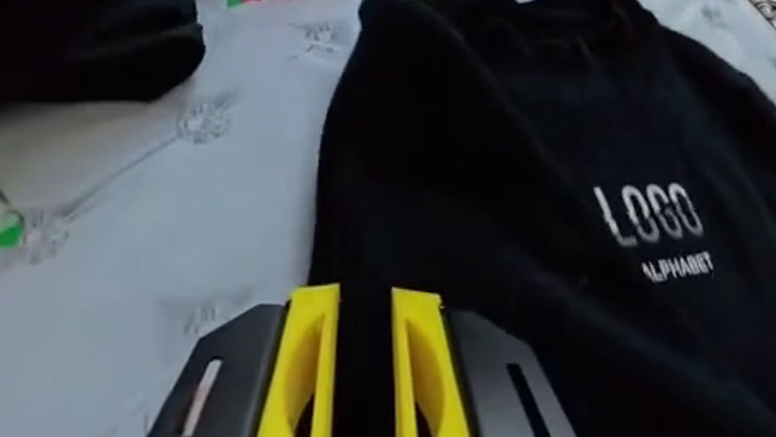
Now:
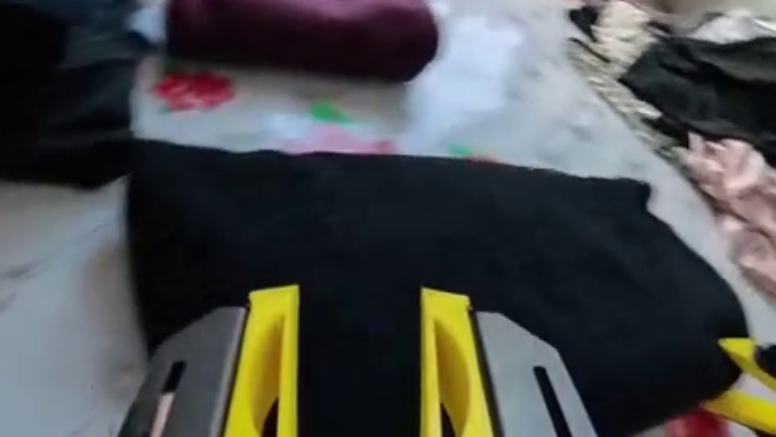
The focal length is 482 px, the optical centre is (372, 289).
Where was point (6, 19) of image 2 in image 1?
out of view
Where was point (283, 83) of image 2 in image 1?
out of view
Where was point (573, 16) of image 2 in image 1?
out of view
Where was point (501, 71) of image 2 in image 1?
out of view
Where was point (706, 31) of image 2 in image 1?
out of view
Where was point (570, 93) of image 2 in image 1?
out of view
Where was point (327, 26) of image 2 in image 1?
out of view
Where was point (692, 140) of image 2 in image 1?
out of view
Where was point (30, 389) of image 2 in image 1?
[88, 349]
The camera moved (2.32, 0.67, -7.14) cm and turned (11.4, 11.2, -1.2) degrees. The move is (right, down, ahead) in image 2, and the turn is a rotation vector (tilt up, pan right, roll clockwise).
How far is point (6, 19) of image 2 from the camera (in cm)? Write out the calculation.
Same point in image 1: out of view, so can't triangulate
Depth ≈ 27.5 cm
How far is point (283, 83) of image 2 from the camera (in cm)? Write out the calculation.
Same point in image 1: out of view, so can't triangulate
Depth ≈ 51.5 cm
